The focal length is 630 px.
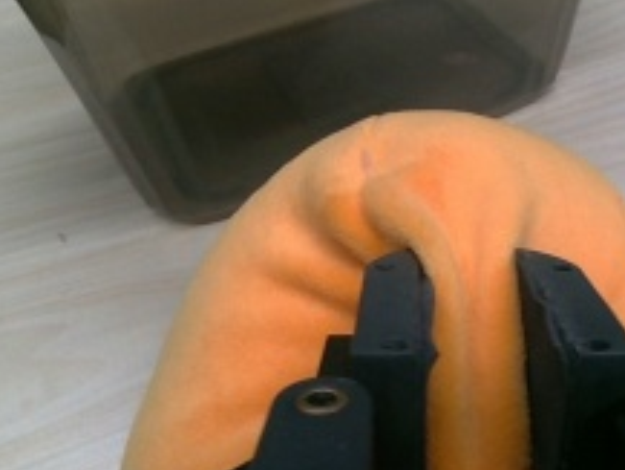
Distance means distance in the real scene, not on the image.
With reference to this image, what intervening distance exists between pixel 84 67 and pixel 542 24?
0.17 metres

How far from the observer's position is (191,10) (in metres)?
0.19

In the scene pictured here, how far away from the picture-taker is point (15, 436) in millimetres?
210

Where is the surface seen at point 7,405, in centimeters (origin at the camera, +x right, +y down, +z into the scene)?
(-9.8, 5.6, 21.9)

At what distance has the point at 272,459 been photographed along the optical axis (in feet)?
0.20

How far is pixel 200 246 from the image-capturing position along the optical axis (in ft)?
0.83

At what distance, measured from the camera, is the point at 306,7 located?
7.94 inches

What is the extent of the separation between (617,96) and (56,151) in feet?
0.85

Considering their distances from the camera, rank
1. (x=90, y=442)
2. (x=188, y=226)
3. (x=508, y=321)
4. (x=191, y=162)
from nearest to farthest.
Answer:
(x=508, y=321) < (x=90, y=442) < (x=191, y=162) < (x=188, y=226)

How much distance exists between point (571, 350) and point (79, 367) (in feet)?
0.63

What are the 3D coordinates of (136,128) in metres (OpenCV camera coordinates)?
(-0.056, -0.034, 0.219)

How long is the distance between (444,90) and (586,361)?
20.0cm

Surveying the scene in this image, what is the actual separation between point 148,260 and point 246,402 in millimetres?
159

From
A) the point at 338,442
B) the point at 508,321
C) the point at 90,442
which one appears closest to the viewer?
the point at 338,442

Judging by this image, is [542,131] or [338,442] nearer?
[338,442]

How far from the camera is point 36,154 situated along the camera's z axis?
1.011 feet

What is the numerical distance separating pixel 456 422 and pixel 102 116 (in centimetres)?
17.3

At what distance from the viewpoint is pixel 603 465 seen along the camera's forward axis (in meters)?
0.07

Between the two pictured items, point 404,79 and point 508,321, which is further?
point 404,79

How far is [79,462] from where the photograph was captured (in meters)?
0.20

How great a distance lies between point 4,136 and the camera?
0.32 meters

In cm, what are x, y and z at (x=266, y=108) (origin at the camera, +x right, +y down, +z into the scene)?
(-1.5, -4.4, 22.7)

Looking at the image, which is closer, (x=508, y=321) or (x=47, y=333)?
(x=508, y=321)
